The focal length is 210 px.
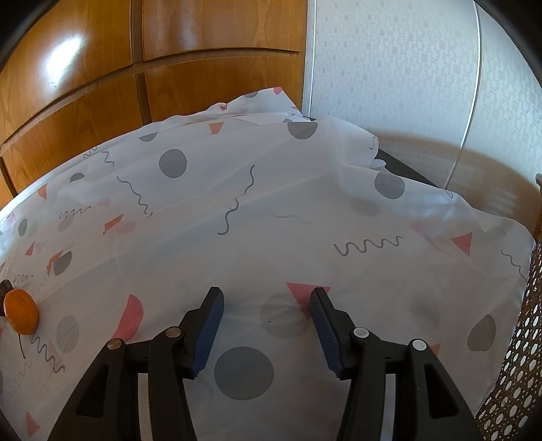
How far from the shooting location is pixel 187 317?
86 millimetres

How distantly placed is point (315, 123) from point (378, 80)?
263mm

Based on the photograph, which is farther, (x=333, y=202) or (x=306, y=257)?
(x=333, y=202)

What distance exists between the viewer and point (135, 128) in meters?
0.312

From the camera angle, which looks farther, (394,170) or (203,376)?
(394,170)

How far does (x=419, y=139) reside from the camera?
0.265 m

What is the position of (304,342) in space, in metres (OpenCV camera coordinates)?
(0.020, 0.057, 0.101)

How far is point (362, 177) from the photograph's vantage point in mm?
178

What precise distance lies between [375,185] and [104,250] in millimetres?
253

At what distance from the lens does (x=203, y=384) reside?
0.083 m

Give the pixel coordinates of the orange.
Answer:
(21, 310)

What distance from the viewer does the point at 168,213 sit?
0.173m

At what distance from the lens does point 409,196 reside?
0.528ft

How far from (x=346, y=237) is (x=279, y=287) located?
0.069 metres

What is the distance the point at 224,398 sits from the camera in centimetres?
7.8

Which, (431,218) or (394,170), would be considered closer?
(431,218)

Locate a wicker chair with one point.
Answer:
(518,356)

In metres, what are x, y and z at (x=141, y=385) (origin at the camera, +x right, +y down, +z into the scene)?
(-0.069, 0.081, 0.077)

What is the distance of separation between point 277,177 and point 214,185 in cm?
6.1
